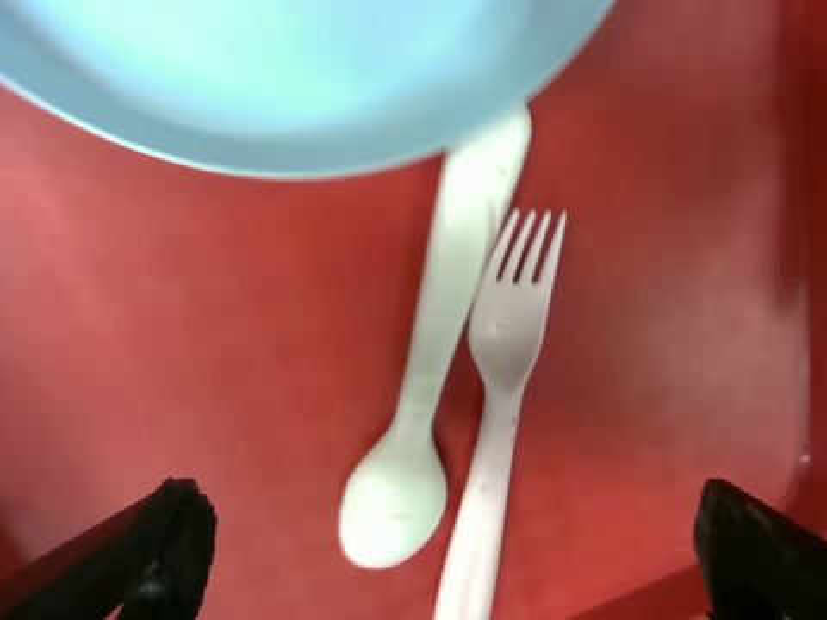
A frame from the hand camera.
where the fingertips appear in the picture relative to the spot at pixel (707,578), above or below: Above.
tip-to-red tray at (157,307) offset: Left by 8.0cm, up by 0.7cm, forward by 6.5cm.
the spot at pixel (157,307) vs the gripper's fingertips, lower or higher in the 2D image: Higher.
